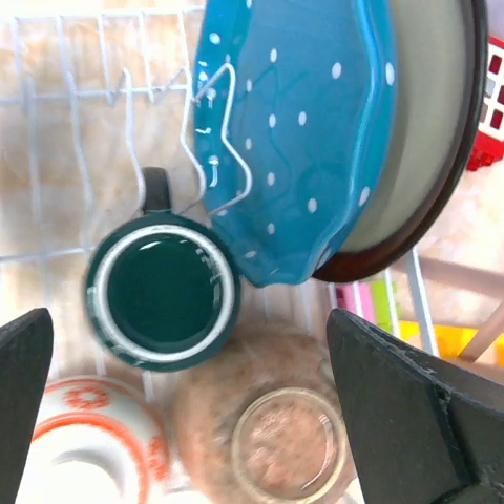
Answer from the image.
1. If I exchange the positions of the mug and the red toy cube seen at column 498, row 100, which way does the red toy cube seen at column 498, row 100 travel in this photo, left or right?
Left.
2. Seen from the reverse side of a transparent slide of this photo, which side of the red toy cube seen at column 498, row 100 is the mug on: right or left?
Right.
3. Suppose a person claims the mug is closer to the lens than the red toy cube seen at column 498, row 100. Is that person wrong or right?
Right.
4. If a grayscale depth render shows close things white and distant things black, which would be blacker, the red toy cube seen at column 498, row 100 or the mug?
The red toy cube.
